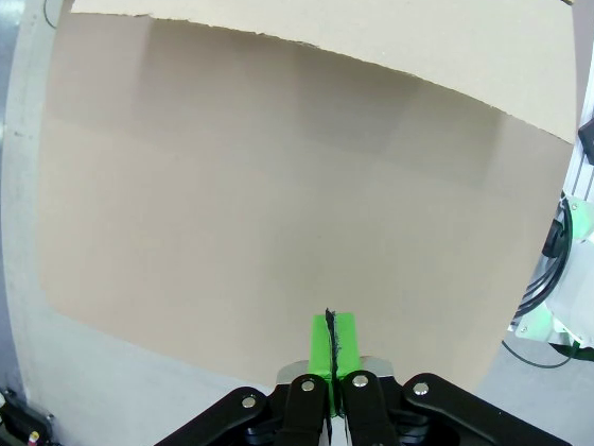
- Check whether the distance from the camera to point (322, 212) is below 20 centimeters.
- No.
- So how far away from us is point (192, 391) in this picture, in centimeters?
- 154.2 centimeters.
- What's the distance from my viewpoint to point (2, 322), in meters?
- 1.654 meters.
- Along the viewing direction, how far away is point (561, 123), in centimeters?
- 18.8 centimeters.
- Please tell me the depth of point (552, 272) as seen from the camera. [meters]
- 0.475 meters.
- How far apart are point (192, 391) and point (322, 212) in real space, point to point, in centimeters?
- 146.7 centimeters.
